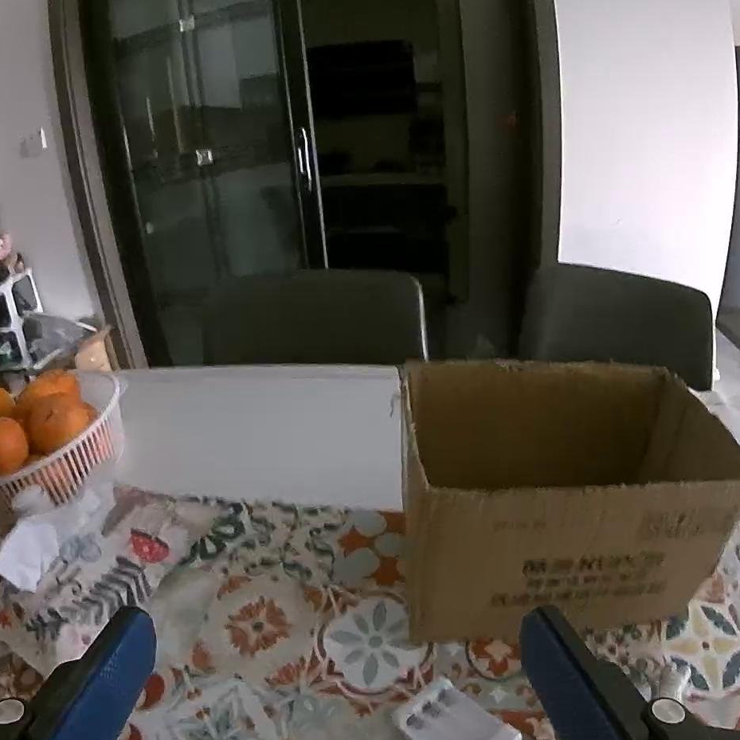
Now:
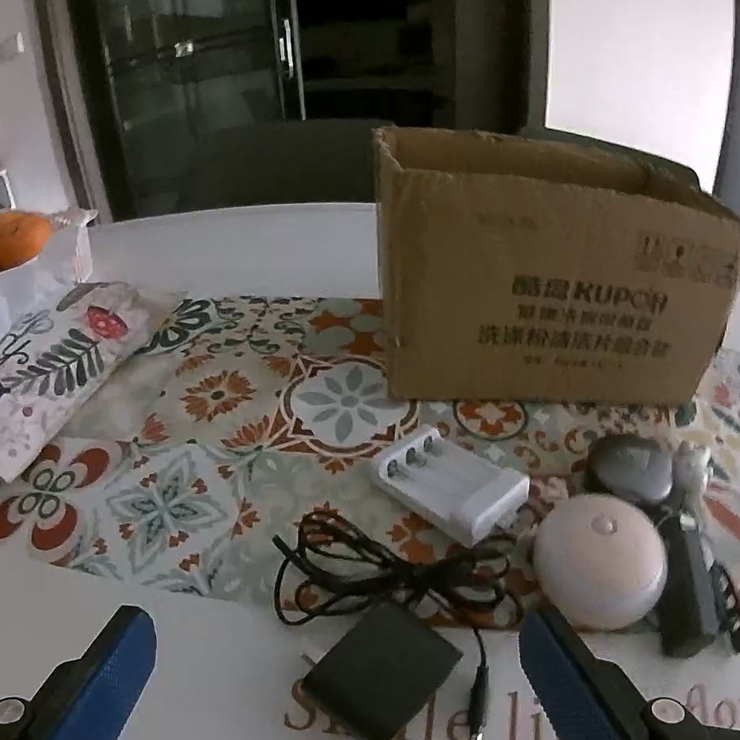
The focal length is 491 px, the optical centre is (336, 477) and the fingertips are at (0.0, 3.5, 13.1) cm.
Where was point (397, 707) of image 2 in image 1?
out of view
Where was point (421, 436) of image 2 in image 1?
[436, 690]
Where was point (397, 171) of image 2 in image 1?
[424, 488]
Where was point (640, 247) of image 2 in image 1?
[643, 525]
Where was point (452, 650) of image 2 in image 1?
out of view
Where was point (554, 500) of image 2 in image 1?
out of view
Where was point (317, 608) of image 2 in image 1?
out of view
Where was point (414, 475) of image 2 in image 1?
[428, 724]
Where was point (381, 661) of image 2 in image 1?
out of view
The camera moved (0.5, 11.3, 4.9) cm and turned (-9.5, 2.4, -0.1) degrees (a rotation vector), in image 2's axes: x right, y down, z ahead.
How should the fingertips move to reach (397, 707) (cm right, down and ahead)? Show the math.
In image 1: out of view, so can't triangulate
Depth ≈ 16.7 cm
Right of the camera ≈ 2.2 cm
Down from the camera ≈ 8.6 cm
From the fingertips = (right, down, depth) - fingertips = (2.2, 8.6, 16.7) - (0.0, 3.5, 13.1) = (2.2, 5.1, 3.6) cm
Between the fingers? no
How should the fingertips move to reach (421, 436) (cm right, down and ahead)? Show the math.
In image 1: (436, 690)
Lens distortion: too large to triangulate
Depth ≈ 27.1 cm
Right of the camera = (x - centre x) × depth / focal length = (421 - 336) × 27.1 / 491 = 4.7 cm
Down from the camera = (y - centre y) × depth / focal length = (436 - 477) × 27.1 / 491 = -2.3 cm
From the fingertips = (right, down, depth) - fingertips = (4.7, -2.3, 27.1) - (0.0, 3.5, 13.1) = (4.7, -5.8, 14.0) cm
Between the fingers? no
